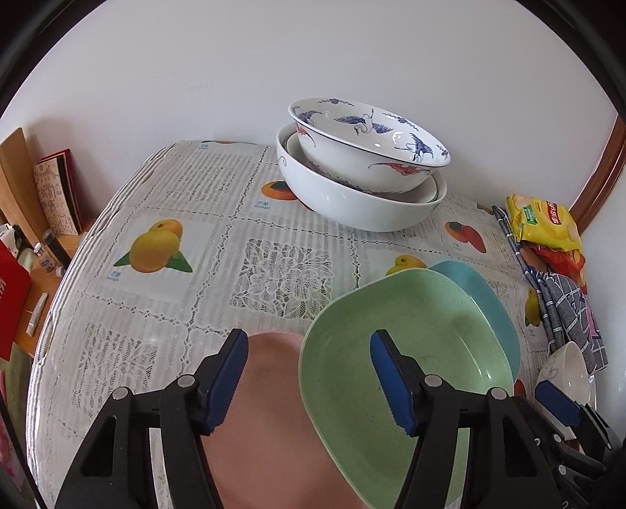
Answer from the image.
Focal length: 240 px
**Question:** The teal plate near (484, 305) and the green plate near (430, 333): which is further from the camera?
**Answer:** teal plate

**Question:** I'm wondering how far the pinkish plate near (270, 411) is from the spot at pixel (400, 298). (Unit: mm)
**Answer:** 115

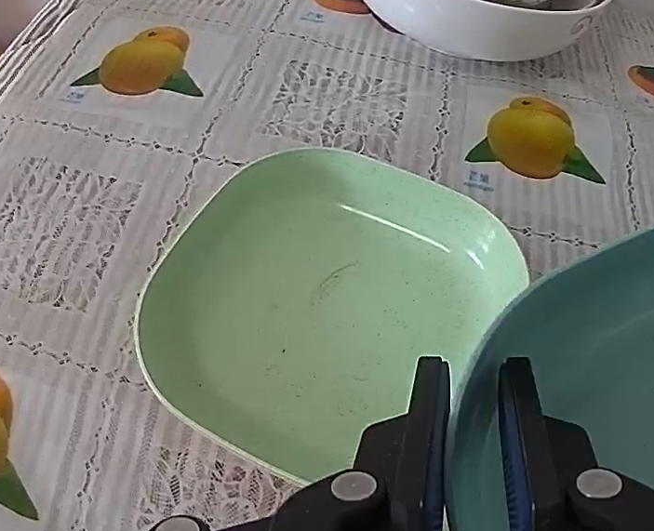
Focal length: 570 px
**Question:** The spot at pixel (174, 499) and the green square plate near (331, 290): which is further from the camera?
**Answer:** green square plate near (331, 290)

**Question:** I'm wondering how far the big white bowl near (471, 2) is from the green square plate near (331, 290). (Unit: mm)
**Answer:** 176

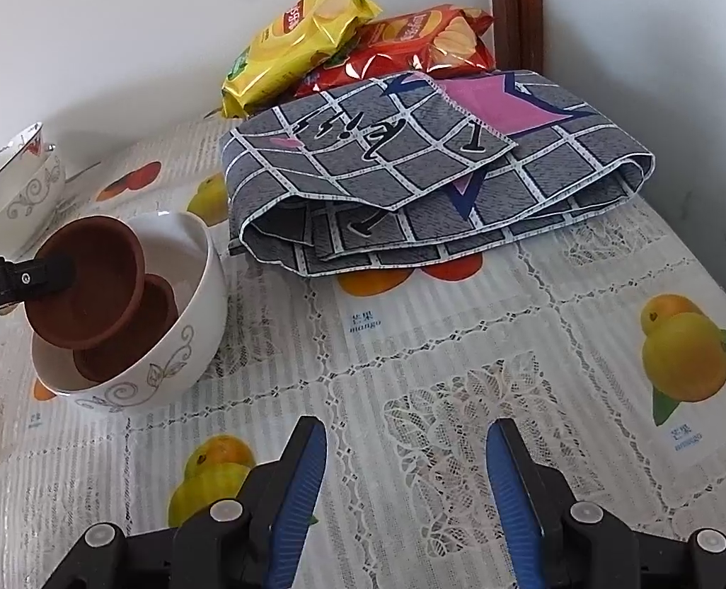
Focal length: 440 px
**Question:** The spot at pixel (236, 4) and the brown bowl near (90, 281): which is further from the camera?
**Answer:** spot at pixel (236, 4)

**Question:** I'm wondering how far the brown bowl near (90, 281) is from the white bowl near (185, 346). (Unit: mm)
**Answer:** 75

